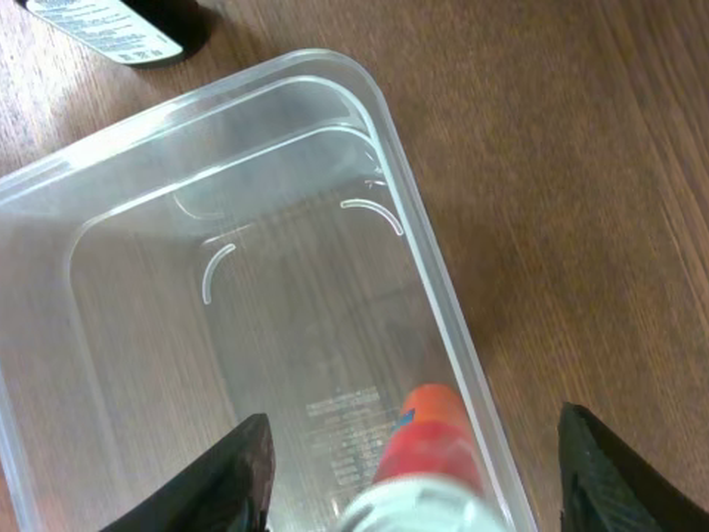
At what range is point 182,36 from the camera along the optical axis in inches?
8.85

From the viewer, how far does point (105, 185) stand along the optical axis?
0.15 meters

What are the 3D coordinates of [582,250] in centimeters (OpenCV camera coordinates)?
(9.9, -0.7, 19.9)

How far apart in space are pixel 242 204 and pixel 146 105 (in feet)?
0.24

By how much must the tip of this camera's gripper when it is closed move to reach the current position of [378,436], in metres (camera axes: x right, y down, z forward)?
(0.003, 0.043, 0.122)

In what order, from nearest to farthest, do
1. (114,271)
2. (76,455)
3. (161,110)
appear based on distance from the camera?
(161,110), (76,455), (114,271)

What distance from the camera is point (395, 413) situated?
214 millimetres

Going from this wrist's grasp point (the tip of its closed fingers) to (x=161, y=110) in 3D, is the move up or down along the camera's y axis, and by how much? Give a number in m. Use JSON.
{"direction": "up", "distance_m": 0.077}

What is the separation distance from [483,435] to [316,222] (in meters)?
0.14

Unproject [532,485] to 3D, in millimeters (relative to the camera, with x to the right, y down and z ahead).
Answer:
(78, 96, 203)

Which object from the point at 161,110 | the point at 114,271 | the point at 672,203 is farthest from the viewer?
the point at 114,271

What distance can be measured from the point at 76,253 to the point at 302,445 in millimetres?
124

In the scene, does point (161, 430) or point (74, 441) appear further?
point (161, 430)

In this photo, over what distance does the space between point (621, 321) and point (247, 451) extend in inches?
6.87

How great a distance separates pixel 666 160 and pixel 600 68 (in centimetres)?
4.9

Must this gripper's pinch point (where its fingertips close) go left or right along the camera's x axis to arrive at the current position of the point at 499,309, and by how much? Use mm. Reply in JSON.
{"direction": "right", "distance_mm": 56}

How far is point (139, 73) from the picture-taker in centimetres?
24.8

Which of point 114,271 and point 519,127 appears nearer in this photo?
point 519,127

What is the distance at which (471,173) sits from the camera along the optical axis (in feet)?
0.69

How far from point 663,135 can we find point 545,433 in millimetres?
138

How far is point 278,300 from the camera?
22.8 centimetres

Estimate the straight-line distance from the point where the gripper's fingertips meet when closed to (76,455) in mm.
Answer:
120

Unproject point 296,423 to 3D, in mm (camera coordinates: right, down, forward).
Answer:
(-26, 73, 225)

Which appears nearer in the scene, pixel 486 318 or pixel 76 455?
pixel 76 455

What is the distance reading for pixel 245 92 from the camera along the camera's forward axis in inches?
5.02

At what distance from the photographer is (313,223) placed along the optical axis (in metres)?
0.23

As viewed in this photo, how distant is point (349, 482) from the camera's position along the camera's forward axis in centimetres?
21.9
